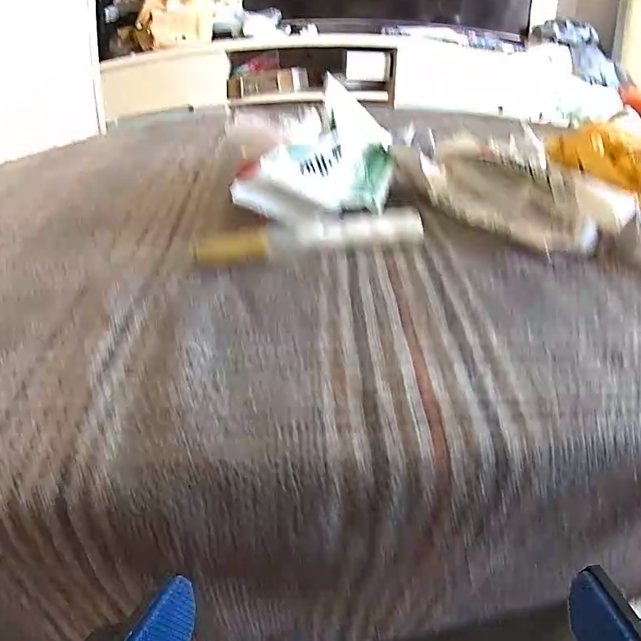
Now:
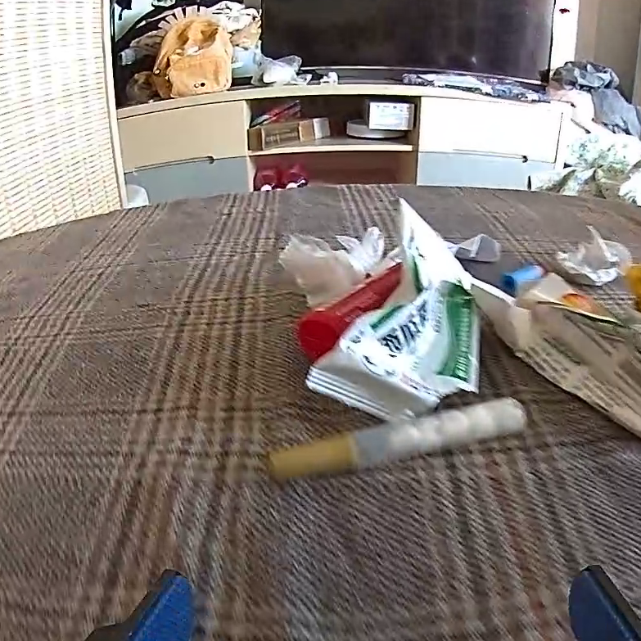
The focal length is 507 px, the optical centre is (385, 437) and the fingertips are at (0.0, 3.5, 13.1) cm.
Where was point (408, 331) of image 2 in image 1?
[322, 166]
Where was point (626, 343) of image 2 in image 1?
[528, 182]
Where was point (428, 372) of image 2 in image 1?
[336, 192]
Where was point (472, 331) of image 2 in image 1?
[385, 172]
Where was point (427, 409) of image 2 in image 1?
[335, 218]
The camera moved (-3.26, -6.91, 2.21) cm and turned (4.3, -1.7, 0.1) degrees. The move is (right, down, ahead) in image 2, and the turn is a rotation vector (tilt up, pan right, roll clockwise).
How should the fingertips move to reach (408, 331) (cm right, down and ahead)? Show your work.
In image 1: (322, 166)
Lens distortion: too large to triangulate
Estimated depth ≈ 19.8 cm
Right of the camera = (x - centre x) × depth / focal length = (408 - 385) × 19.8 / 507 = 0.9 cm
Down from the camera = (y - centre y) × depth / focal length = (331 - 437) × 19.8 / 507 = -4.1 cm
Offset = (right, down, depth) - fingertips = (0.9, -4.1, 19.8) - (0.0, 3.5, 13.1) = (0.9, -7.6, 6.7) cm
Would the fingertips close on that exact spot? no
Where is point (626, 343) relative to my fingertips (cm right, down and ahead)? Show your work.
In image 1: (528, 182)
Lens distortion: too large to triangulate
Estimated depth ≈ 19.8 cm
Right of the camera ≈ 10.4 cm
Down from the camera ≈ -4.1 cm
Offset = (right, down, depth) - fingertips = (10.4, -4.1, 19.8) - (0.0, 3.5, 13.1) = (10.4, -7.6, 6.7) cm
Would the fingertips close on that exact spot? no
